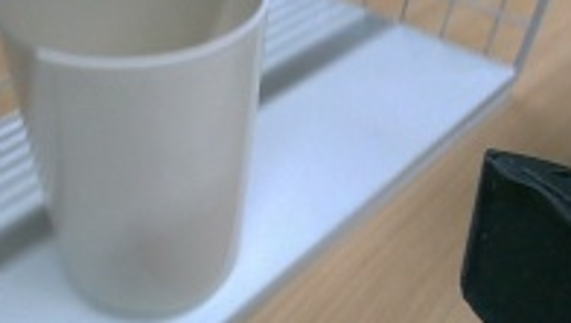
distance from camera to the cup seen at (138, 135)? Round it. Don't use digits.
Fifteen centimetres.
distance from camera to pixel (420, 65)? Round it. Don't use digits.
Thirty-five centimetres.
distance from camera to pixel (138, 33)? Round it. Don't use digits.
Twenty centimetres.
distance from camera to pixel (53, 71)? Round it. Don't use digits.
Fourteen centimetres.
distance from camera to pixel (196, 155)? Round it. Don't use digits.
Seventeen centimetres.
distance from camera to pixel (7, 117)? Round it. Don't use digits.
Twenty-nine centimetres.
